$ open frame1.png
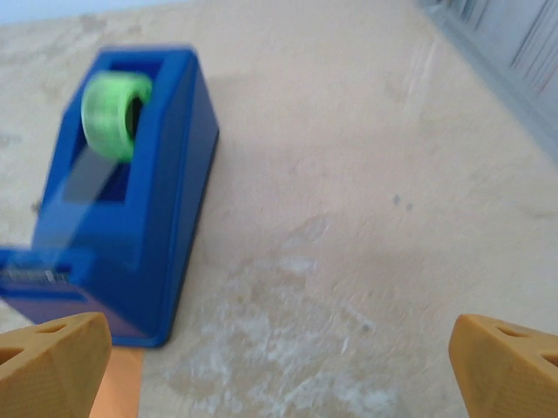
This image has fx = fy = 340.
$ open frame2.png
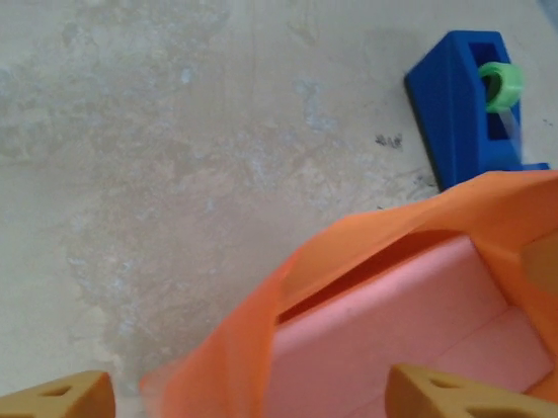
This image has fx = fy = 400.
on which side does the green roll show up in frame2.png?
right
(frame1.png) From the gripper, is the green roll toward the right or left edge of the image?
left
